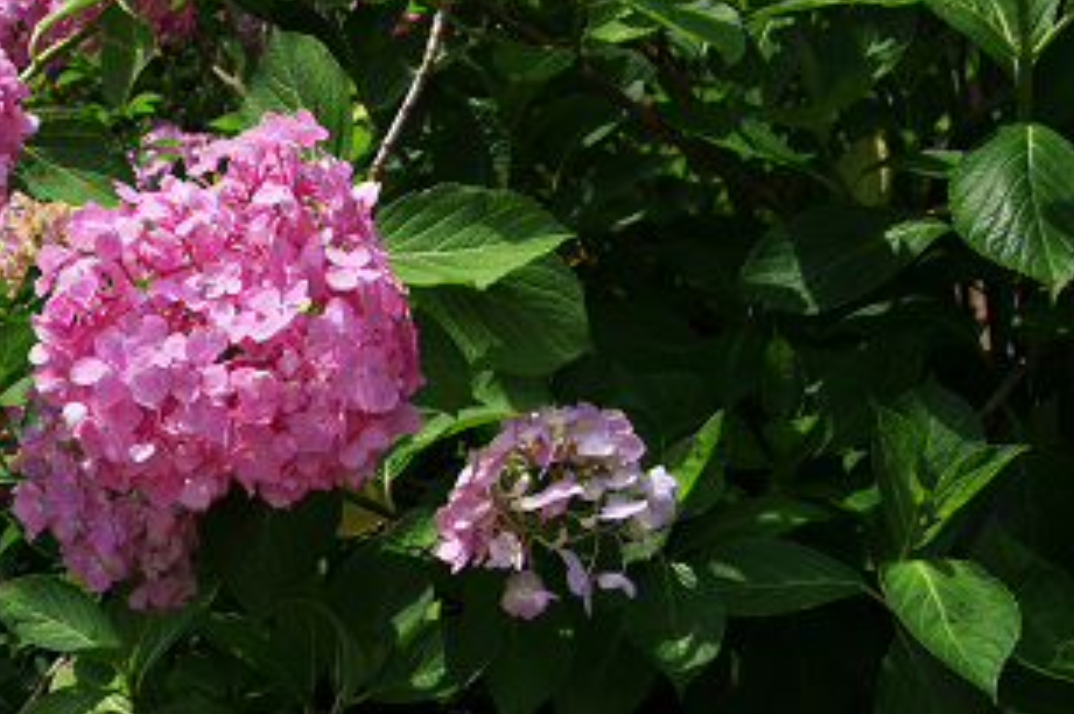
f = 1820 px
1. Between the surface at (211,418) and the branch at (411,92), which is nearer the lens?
I'd say the surface at (211,418).
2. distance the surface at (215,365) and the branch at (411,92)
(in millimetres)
Estimated: 222 millimetres.
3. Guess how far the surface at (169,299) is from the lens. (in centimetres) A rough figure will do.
That's 74 centimetres.
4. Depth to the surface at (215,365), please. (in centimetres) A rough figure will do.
Maybe 72 centimetres.
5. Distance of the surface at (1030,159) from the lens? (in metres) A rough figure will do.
Maybe 0.85 metres.
